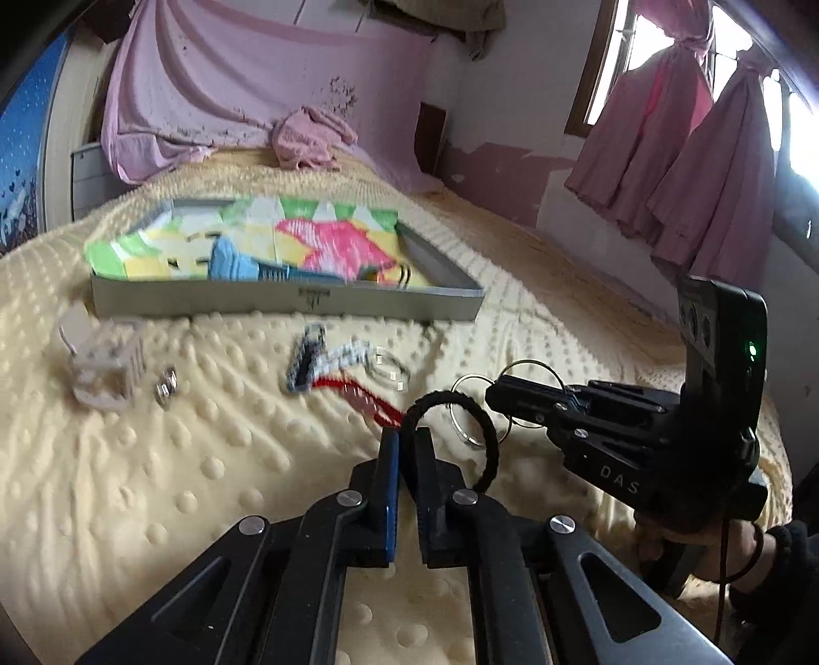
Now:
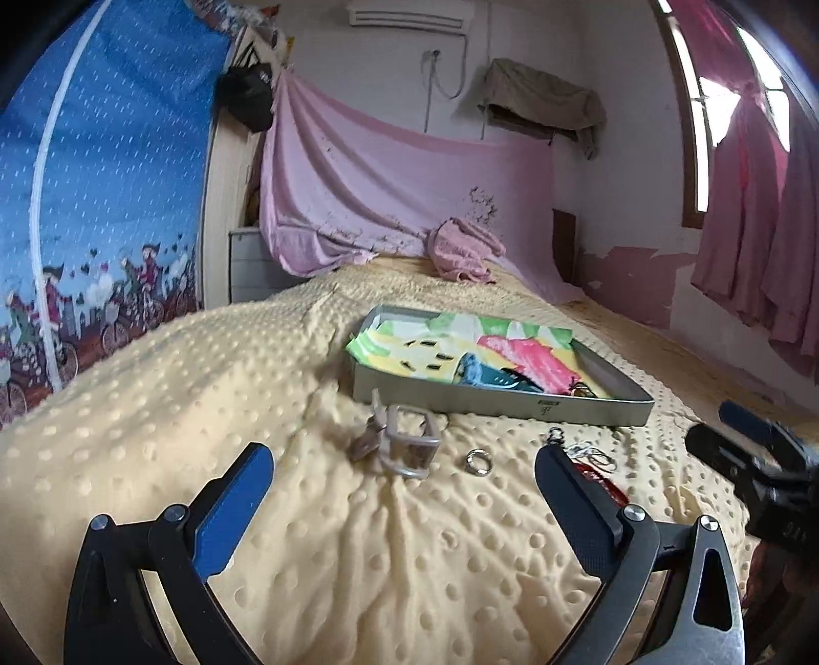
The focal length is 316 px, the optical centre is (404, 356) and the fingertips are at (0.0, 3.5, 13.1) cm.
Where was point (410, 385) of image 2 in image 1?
[144, 288]
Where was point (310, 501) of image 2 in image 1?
[21, 455]
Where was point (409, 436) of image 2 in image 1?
[96, 359]
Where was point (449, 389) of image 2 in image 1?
[183, 285]
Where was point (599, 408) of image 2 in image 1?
[400, 299]
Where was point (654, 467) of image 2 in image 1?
[462, 380]
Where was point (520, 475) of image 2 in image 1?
[236, 399]
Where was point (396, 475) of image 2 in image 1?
[92, 412]
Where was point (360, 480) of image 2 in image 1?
[67, 421]
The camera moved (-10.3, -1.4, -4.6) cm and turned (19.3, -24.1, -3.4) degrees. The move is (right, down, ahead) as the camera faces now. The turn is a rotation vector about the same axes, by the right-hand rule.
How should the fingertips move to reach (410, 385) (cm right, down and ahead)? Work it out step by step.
In image 1: (144, 288)
Lens distortion: too large to triangulate
Depth by eye: about 26.6 cm
Right of the camera = (x - centre x) * depth / focal length = (410 - 404) * 26.6 / 316 = 0.5 cm
Down from the camera = (y - centre y) * depth / focal length = (385 - 356) * 26.6 / 316 = 2.4 cm
From the fingertips = (right, down, depth) - fingertips = (0.5, 2.4, 26.6) - (0.0, 3.5, 13.1) = (0.5, -1.1, 13.5) cm
Would the fingertips close on that exact spot? no
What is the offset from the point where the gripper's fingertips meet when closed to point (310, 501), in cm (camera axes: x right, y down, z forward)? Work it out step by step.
In image 1: (21, 455)
Lens distortion: too large to triangulate
Depth by eye: about 15.2 cm
Right of the camera: about -5.1 cm
Down from the camera: about 7.8 cm
From the fingertips = (right, down, depth) - fingertips = (-5.1, 7.8, 15.2) - (0.0, 3.5, 13.1) = (-5.1, 4.3, 2.1) cm
Would the fingertips close on that exact spot? no
